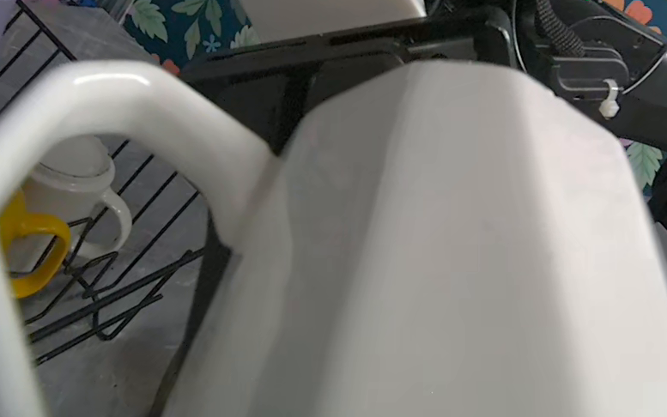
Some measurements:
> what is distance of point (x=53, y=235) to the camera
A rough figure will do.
I'd estimate 44 centimeters.
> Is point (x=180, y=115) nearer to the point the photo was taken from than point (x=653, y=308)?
no
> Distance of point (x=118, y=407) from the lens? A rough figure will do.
Approximately 49 centimeters.
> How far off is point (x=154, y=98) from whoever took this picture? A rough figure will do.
10 centimeters from the camera.
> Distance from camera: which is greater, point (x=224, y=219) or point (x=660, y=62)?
Point (x=660, y=62), by depth.
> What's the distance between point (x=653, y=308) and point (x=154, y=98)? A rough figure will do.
Best guess: 8 centimeters.
